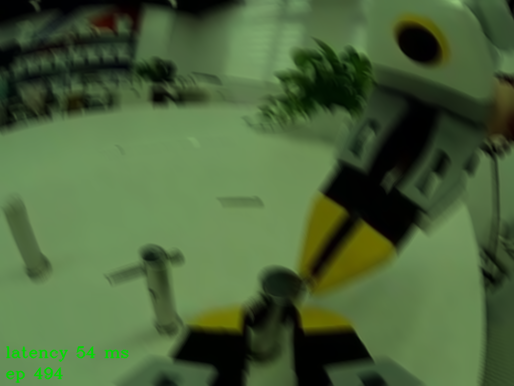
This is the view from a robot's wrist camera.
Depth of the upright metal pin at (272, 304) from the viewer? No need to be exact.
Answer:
9 cm
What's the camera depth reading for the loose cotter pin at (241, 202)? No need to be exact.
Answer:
28 cm
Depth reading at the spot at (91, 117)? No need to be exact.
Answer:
62 cm
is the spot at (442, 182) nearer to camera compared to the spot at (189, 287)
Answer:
Yes
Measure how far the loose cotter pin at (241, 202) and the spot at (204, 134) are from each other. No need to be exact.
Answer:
32 cm
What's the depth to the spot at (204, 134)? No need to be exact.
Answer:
54 cm
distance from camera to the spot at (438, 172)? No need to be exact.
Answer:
9 cm
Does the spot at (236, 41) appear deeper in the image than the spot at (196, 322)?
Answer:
Yes
